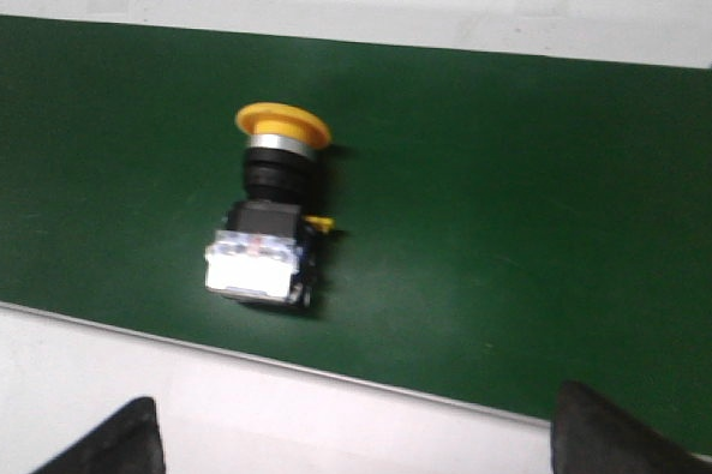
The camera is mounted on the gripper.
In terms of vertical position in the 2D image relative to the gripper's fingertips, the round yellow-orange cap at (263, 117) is further up.
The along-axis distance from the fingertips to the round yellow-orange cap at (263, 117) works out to 133 mm.
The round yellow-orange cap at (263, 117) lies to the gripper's left.
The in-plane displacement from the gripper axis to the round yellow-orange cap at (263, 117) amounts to 35 mm left and 49 mm up.
